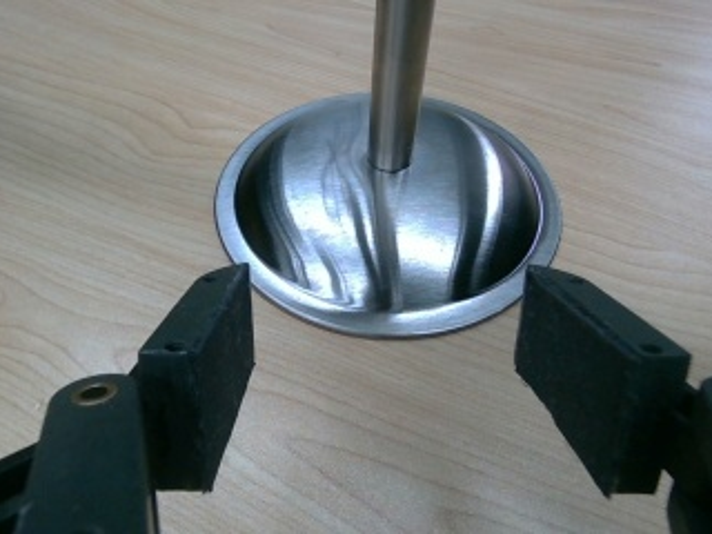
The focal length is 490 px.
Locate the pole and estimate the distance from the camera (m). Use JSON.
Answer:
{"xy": [401, 76], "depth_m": 0.164}

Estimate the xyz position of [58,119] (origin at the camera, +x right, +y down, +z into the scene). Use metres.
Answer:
(-0.153, -0.076, 0.244)

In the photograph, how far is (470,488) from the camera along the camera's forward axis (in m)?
0.139

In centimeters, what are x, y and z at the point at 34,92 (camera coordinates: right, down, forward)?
(-17.6, -9.6, 25.9)

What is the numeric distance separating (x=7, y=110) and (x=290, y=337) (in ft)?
0.688

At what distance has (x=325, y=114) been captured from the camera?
0.777ft

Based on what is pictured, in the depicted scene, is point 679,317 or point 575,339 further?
point 679,317

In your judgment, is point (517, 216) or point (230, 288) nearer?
point (230, 288)

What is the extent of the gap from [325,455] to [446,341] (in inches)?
2.20

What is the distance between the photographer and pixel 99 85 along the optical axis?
264 millimetres

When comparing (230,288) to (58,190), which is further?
(58,190)

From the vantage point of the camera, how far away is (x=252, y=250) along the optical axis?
0.186 m

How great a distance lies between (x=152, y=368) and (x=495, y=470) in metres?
0.112

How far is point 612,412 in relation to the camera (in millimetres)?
73

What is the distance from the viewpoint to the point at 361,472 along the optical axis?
14.1 cm

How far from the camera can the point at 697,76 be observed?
0.905 feet

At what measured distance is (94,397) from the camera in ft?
0.215
